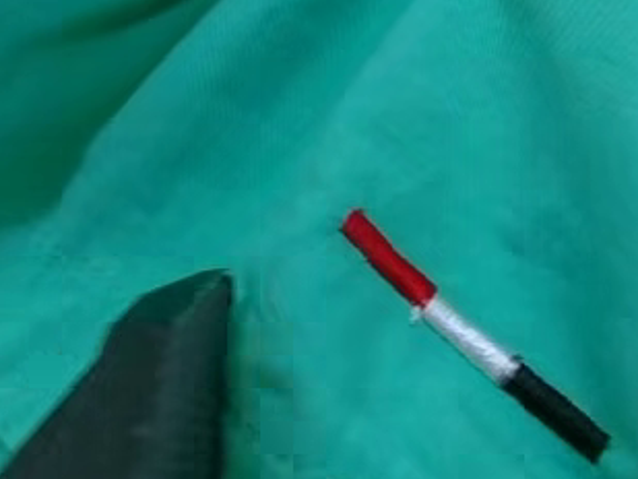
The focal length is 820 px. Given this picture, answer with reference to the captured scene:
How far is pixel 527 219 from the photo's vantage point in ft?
0.291

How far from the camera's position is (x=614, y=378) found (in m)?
0.080

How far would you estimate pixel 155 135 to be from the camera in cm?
10.6

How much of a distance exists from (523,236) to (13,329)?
0.062 meters

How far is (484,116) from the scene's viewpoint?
3.67 inches

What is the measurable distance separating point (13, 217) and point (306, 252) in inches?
1.64

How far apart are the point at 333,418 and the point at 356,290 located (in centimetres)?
1.5

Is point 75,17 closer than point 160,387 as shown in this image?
No

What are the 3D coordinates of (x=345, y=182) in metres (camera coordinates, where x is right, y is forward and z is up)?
(0.003, 0.096, 0.007)

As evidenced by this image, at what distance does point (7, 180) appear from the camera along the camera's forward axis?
105mm

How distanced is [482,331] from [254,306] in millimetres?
25

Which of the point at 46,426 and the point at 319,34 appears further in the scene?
the point at 319,34

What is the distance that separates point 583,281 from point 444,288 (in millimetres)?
15

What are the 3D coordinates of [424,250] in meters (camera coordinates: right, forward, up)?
(0.012, 0.092, -0.001)

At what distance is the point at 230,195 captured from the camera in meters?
0.107

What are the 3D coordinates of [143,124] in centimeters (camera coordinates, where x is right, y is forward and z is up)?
(-2.3, 10.6, 1.5)

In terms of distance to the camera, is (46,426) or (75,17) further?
(75,17)

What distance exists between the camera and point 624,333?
80 mm

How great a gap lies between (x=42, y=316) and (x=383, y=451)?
0.047 metres

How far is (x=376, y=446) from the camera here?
0.268ft

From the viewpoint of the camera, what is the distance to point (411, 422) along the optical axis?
0.083 m
